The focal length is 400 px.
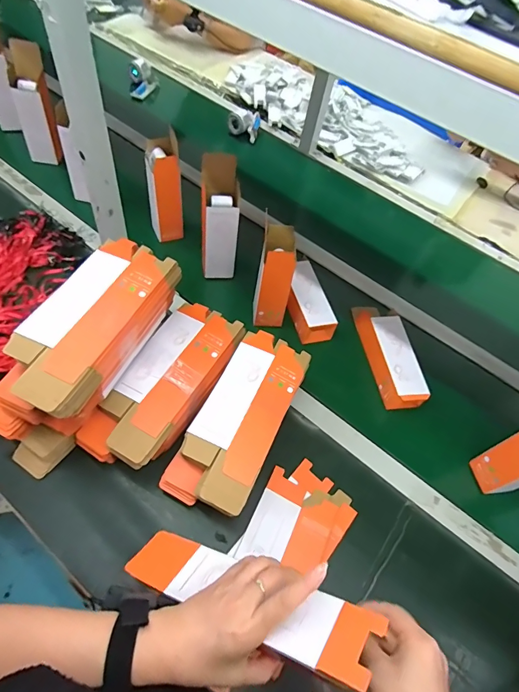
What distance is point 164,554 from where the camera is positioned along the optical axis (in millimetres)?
473

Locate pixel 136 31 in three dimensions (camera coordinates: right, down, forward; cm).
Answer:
(-54.0, -137.6, 173.9)

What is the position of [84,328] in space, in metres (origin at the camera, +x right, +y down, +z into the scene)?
(-0.232, -0.023, 0.525)

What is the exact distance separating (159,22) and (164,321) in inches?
59.05

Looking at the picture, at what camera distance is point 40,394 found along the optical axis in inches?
18.19

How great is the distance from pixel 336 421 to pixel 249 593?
1.297 ft

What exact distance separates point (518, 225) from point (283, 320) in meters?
0.835

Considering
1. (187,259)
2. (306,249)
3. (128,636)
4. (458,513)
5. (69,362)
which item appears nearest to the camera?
(128,636)

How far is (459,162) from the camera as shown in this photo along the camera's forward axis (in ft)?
4.202

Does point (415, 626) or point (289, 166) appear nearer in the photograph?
point (415, 626)

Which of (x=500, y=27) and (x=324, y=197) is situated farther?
(x=324, y=197)

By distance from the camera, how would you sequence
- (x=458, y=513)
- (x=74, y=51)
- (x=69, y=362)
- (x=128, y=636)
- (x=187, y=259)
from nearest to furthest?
(x=128, y=636) < (x=69, y=362) < (x=74, y=51) < (x=458, y=513) < (x=187, y=259)

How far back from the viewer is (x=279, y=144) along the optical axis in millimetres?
1254

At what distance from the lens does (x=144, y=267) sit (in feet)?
1.963

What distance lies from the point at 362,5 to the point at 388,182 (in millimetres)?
931

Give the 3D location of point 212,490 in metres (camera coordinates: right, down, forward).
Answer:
(-0.064, 0.195, 0.535)

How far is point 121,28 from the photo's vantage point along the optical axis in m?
1.687

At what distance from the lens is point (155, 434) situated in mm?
559

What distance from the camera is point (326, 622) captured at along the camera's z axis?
0.341m

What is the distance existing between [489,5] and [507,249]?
0.878 m

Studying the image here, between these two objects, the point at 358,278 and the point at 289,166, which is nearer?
the point at 358,278

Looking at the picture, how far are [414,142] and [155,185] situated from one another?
0.952 metres

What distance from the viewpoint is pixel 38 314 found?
53.6cm
